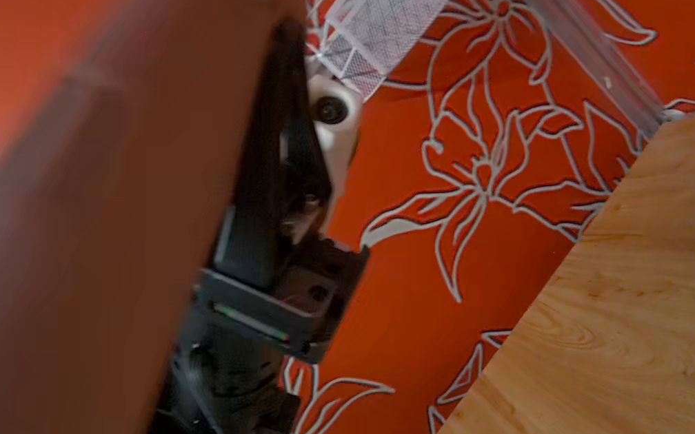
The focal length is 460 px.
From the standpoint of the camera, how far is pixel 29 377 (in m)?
0.075

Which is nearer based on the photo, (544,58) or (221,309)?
(221,309)

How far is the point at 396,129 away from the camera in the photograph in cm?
68.1

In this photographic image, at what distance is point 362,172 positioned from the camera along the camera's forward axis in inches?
26.62

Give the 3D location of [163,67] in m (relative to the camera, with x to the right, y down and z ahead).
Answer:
(-0.033, -0.025, 0.093)

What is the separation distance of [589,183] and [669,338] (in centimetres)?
36.0

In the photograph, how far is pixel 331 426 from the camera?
0.669 meters

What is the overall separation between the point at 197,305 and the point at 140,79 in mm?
106

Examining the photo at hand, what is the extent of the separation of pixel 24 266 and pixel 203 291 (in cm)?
10.1

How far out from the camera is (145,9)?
0.301 ft

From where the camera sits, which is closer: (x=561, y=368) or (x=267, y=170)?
(x=267, y=170)

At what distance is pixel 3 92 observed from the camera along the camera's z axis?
0.632 metres

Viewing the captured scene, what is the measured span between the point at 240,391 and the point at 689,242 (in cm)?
47.9

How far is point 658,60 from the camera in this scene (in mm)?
630

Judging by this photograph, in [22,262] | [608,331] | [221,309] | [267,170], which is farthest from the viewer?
[608,331]

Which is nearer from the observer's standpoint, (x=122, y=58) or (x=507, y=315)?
(x=122, y=58)

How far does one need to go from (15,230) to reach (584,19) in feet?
2.527

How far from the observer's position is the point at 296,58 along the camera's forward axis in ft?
0.509

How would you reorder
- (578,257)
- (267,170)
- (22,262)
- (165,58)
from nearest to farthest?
(22,262) → (165,58) → (267,170) → (578,257)

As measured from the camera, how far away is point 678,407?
1.116 feet

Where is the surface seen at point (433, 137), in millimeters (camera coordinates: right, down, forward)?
(129, -106, 686)

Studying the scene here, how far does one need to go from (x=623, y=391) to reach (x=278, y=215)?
0.400 m

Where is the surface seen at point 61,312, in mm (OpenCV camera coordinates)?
(-46, 15, 79)
